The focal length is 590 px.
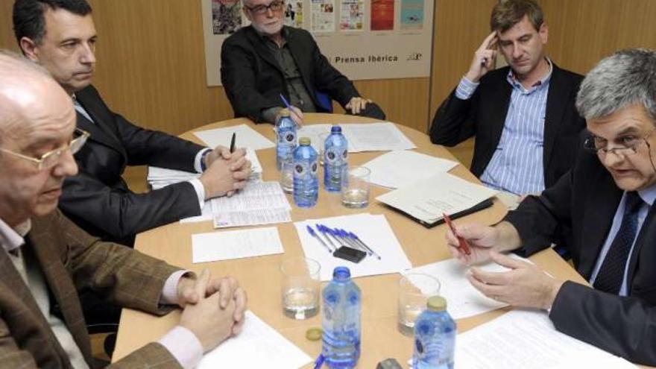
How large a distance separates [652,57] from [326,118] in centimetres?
181

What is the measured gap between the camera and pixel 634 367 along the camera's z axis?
124 cm

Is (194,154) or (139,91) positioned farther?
(139,91)

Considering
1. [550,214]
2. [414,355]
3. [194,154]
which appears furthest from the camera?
[194,154]

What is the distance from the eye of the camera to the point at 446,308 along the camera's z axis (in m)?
1.13

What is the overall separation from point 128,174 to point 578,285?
3673 mm

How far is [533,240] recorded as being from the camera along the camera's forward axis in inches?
68.0

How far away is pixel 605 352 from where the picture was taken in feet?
4.25

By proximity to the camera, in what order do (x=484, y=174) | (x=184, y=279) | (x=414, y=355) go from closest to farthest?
(x=414, y=355), (x=184, y=279), (x=484, y=174)

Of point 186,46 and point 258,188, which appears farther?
point 186,46

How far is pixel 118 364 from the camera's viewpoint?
1183mm

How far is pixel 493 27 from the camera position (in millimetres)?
2715

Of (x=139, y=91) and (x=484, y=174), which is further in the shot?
(x=139, y=91)

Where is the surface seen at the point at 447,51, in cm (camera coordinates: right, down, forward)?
(93, -104, 459)

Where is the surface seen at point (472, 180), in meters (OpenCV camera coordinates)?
(0.56, -0.02, 2.27)

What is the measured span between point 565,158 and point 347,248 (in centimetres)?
133

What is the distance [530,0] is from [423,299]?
6.02 ft

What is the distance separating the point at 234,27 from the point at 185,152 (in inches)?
80.7

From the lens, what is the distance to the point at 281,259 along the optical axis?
5.54 ft

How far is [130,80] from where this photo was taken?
4188mm

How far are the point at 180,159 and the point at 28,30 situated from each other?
0.71 metres

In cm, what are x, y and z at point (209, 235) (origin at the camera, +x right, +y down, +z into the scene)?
(-37, 16, 183)

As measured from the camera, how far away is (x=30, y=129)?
1.13 metres
